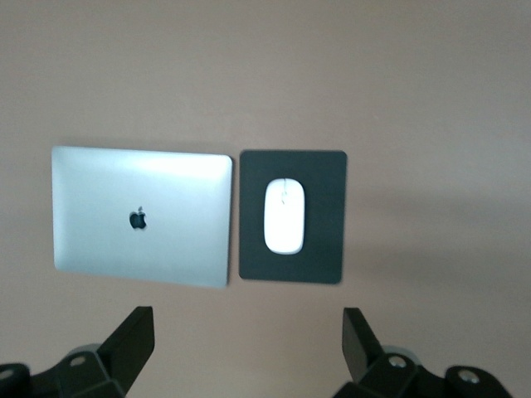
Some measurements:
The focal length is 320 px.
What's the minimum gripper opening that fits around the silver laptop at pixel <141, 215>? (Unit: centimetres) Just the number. 21.0
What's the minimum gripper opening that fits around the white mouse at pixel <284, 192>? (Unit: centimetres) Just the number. 6.1
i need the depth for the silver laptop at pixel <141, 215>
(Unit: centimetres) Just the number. 52.0
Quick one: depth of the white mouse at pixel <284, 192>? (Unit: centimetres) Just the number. 48.8
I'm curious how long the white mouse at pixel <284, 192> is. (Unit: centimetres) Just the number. 11.7
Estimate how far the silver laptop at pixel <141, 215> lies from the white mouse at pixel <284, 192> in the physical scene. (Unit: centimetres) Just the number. 23.6
